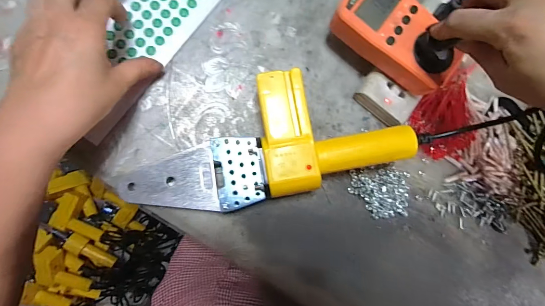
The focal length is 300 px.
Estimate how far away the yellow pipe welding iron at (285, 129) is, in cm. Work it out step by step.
Edges: (124, 199), (406, 125)
Actual size parallel to the image plane ≈ 28.2 cm
Apparent size = √((406 − 124)² + (199 − 125)²) = 292 px
Depth = focal length × actual size ÷ apparent size = 300 × 28.2 ÷ 292 = 29.0 cm
